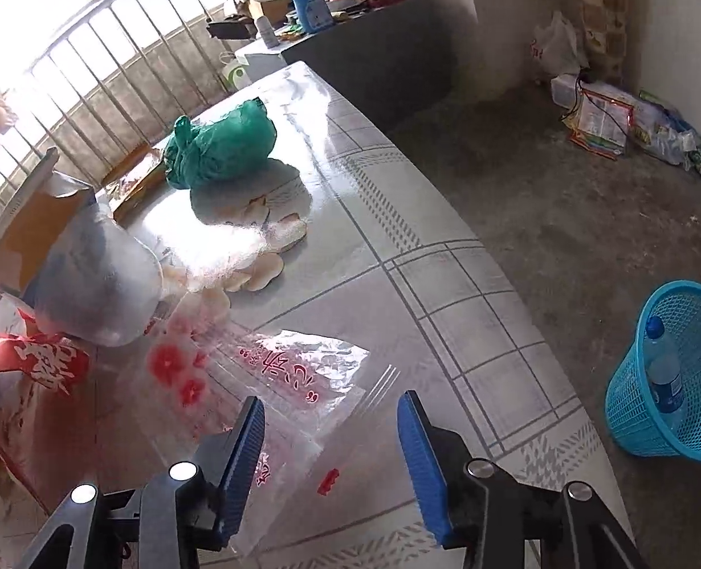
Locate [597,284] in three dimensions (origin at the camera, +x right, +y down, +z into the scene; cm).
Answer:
(51.0, -1.3, 59.4)

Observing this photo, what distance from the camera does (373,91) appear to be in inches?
37.85

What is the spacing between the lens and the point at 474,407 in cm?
11.4

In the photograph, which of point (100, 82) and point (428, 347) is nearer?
point (428, 347)

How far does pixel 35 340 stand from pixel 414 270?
0.20m

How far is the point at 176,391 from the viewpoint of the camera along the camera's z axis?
15.5 centimetres

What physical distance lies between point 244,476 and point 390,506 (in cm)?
5.3

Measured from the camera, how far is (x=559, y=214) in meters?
0.71

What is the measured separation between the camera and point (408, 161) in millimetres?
222

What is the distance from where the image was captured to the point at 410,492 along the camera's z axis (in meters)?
0.10

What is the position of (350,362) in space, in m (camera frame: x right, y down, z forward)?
(0.000, 0.031, 0.139)

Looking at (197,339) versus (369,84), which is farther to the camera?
(369,84)

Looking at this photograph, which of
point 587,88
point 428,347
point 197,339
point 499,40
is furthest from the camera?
point 499,40

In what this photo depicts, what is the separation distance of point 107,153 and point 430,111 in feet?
6.37

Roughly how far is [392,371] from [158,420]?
119 mm

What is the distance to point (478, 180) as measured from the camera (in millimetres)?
844

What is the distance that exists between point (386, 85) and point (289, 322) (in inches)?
41.29

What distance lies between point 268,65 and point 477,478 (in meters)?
1.05

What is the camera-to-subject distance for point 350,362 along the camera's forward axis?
138mm

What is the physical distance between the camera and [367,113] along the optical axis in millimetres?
1003

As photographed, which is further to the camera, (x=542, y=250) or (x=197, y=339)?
(x=542, y=250)

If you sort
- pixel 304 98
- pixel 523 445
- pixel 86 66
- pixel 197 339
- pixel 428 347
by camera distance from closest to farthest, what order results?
pixel 523 445 < pixel 428 347 < pixel 197 339 < pixel 304 98 < pixel 86 66

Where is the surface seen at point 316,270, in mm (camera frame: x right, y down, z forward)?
(-17, -7, 172)
